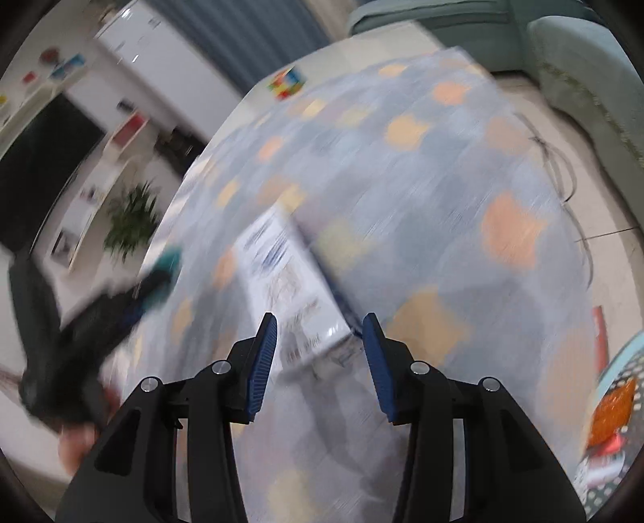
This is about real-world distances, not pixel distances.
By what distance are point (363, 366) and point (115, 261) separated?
5.920 ft

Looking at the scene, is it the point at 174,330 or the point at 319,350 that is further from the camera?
the point at 174,330

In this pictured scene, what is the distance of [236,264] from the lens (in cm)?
24.8

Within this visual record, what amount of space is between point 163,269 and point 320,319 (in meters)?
0.134

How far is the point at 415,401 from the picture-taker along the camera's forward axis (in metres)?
0.065

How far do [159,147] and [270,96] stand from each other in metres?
1.583

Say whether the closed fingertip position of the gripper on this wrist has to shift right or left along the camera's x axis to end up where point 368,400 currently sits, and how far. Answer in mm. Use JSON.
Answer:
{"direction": "right", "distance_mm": 26}

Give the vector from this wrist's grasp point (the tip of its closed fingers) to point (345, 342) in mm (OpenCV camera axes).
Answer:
(14, 13, 20)

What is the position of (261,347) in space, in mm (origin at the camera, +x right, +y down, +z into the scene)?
(-24, 34, 92)

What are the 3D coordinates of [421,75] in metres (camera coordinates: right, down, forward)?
(0.138, -0.257, 0.249)

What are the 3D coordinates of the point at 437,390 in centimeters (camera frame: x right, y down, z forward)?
(3.6, 4.0, 6.4)

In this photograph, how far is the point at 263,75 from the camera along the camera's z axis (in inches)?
66.06

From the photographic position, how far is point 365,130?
0.246 meters

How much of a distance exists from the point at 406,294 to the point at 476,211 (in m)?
0.076

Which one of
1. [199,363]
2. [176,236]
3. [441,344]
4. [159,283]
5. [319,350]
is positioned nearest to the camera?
[441,344]

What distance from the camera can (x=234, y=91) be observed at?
1.579 meters

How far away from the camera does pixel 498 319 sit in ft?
0.355

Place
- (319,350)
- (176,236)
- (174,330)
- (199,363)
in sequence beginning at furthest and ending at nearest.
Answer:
(176,236) > (174,330) > (199,363) > (319,350)

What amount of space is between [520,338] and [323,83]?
480 millimetres

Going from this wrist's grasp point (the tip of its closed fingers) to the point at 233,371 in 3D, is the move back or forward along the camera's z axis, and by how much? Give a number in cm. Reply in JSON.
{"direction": "back", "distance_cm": 5.3}

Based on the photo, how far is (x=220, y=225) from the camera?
30.8 cm

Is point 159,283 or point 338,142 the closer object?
point 159,283

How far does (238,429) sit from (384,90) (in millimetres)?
408

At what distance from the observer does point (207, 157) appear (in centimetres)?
53.3

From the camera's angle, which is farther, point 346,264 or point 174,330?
point 174,330

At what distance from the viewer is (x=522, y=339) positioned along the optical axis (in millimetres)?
95

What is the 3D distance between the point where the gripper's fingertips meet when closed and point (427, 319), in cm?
6.0
